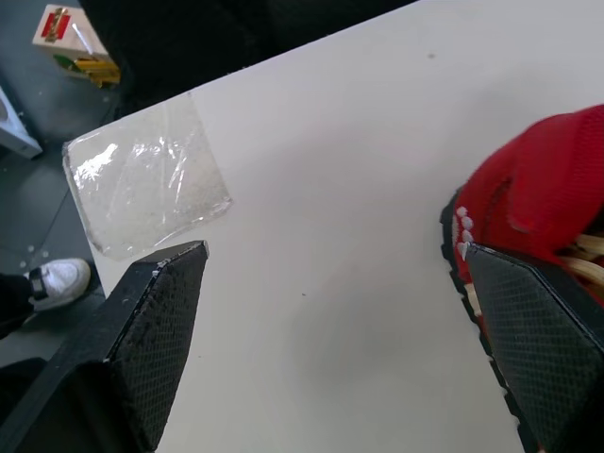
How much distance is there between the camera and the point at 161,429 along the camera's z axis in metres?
0.07

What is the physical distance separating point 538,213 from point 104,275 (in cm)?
15.3

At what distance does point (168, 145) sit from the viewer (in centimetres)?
15.8

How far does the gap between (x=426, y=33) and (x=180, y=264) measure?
0.15 meters

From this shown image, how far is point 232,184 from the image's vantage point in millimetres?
154

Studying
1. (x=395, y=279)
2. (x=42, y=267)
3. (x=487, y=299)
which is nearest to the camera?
(x=487, y=299)

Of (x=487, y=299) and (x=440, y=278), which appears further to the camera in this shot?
(x=440, y=278)

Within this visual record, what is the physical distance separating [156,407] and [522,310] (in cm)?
7.3

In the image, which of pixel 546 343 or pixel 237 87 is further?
pixel 237 87

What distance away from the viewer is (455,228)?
0.14 meters

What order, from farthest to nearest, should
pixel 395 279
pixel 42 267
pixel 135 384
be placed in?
1. pixel 42 267
2. pixel 395 279
3. pixel 135 384

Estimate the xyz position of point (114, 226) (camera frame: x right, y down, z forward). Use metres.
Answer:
(-0.077, 0.000, 0.152)

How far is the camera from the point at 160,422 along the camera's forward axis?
69 millimetres

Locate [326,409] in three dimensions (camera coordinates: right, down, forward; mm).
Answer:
(8, 63, 127)

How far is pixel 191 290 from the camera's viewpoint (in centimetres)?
8.7

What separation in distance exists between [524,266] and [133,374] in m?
0.08

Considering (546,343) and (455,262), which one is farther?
(455,262)

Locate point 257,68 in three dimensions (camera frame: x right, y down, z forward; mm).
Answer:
(-20, -68, 160)

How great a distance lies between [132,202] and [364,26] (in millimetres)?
124

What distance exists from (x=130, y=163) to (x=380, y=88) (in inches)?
4.39

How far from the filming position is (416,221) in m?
0.15

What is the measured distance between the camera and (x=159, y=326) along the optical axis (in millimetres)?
69

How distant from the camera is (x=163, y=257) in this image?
82mm
